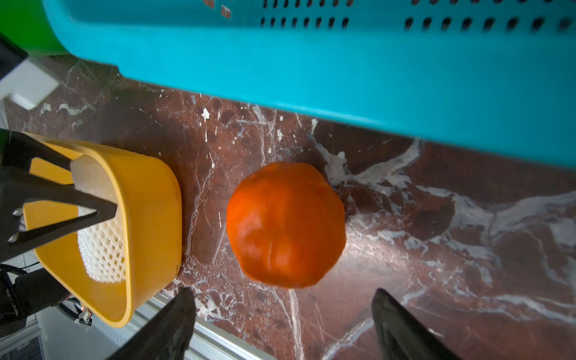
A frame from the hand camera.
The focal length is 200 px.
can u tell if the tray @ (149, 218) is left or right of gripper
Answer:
Left
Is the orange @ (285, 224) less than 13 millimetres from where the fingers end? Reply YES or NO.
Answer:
NO
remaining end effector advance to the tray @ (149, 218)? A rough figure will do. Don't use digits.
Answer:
Eighty-six millimetres
